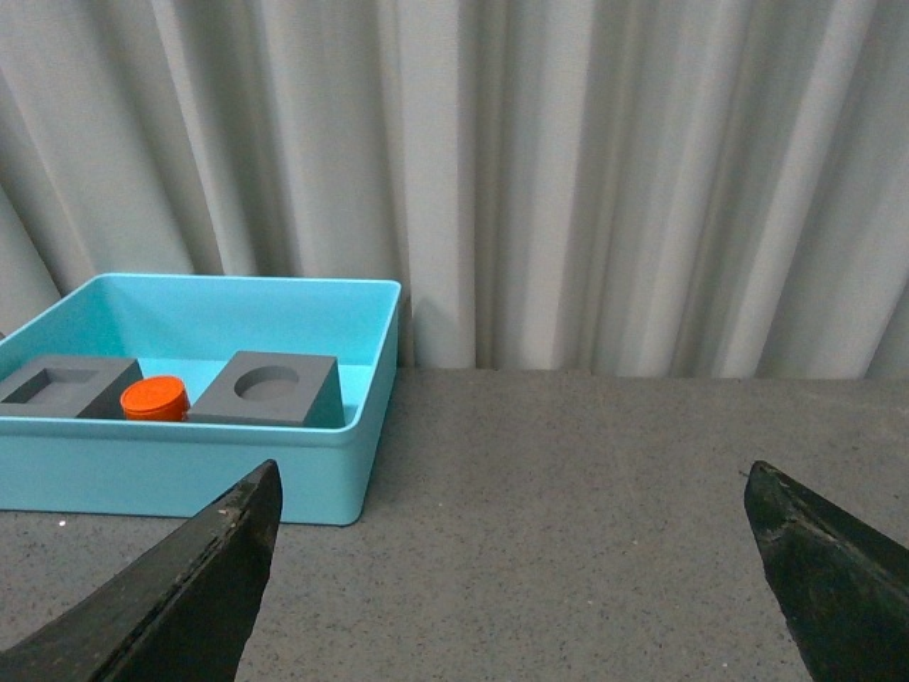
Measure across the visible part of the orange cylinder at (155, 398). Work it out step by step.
Physical size ≈ 4.8 cm
Opposite edges: (120, 398), (186, 398)
Size in pixels = 186 - 120 = 66 px
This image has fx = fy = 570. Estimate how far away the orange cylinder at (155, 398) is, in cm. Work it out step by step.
Depth = focal length * physical size / size in pixels = 570 * 4.8 / 66 = 41.5 cm
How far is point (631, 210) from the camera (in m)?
0.564
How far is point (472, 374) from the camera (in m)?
0.610
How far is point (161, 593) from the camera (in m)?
0.067
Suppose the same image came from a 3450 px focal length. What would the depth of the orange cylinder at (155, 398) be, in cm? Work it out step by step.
Depth = focal length * physical size / size in pixels = 3450 * 4.8 / 66 = 250.9 cm
